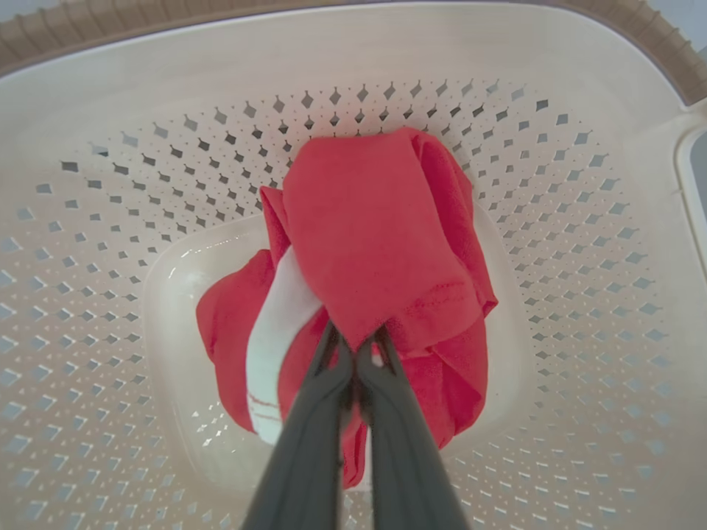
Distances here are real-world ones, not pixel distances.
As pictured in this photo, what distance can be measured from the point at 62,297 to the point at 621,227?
269 mm

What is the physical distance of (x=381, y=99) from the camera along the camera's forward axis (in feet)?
0.599

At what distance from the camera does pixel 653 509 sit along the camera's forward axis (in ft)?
0.427

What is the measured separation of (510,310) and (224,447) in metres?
0.199

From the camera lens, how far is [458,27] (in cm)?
14.9

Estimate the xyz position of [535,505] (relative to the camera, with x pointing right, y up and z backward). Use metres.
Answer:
(0.084, -0.112, -0.155)

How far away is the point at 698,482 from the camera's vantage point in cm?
12.4

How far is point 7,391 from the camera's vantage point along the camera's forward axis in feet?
0.437

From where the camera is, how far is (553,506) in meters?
0.152

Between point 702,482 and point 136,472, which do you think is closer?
point 702,482

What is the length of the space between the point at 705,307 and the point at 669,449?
61 millimetres

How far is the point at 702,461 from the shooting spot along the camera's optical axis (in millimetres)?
126

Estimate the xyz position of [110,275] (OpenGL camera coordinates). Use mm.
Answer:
(-136, -6, -204)

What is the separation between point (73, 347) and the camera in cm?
17.4

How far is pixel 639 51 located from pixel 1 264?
0.263 metres

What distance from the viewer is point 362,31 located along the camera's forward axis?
0.150 metres

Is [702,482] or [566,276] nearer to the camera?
[702,482]

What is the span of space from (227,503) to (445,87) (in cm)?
24.0

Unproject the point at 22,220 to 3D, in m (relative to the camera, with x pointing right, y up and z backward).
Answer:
(-0.135, 0.018, -0.147)

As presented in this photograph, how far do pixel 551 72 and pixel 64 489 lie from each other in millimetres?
274
